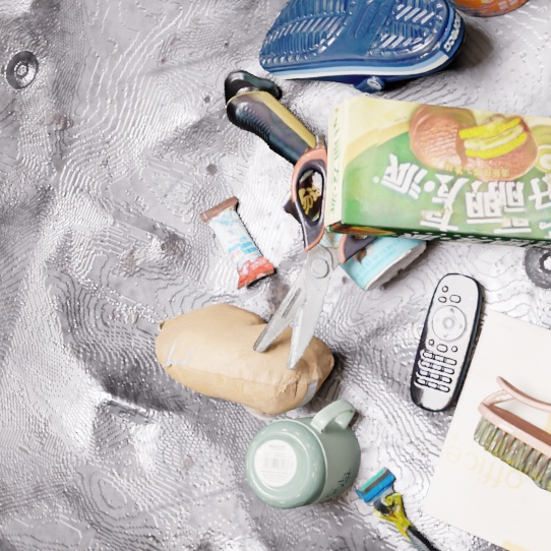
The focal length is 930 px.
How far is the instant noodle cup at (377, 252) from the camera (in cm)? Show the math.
Endpoints: (301, 188), (418, 257)
Real span ≈ 13.4 cm
Span in pixels = √((418 − 301)² + (257 − 188)²) = 136 px
Distance = focal length × real span / span in pixels = 930 × 13.4 / 136 = 91.6 cm
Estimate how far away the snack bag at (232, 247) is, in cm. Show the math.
Endpoints: (217, 204), (257, 280)
Real span ≈ 9.3 cm
Span in pixels = √((257 − 217)² + (280 − 204)²) = 86 px
Distance = focal length × real span / span in pixels = 930 × 9.3 / 86 = 100.6 cm
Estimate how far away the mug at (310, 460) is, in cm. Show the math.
Endpoints: (246, 454), (360, 454)
Real span ≈ 11.0 cm
Span in pixels = 360 − 246 = 114 px
Distance = focal length × real span / span in pixels = 930 × 11.0 / 114 = 89.7 cm
